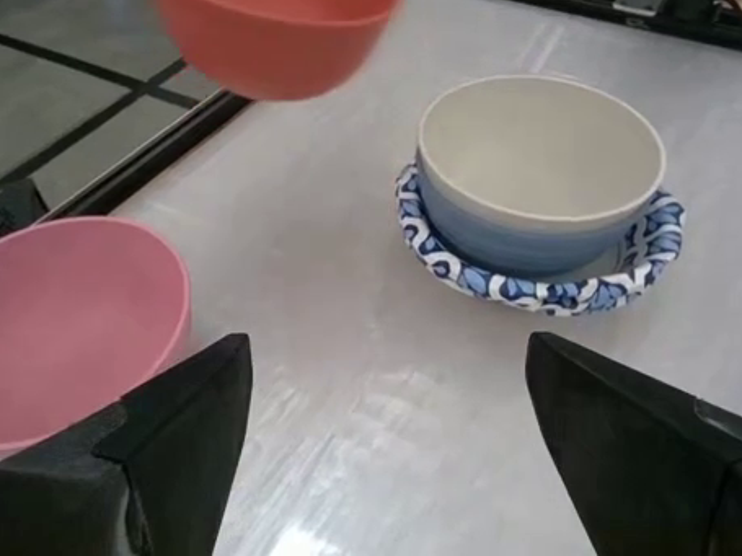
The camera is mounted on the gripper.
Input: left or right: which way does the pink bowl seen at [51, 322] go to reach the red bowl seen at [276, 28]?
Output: right
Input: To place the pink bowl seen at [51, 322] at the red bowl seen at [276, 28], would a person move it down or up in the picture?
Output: up
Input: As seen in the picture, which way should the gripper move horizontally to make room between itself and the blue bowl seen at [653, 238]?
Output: left
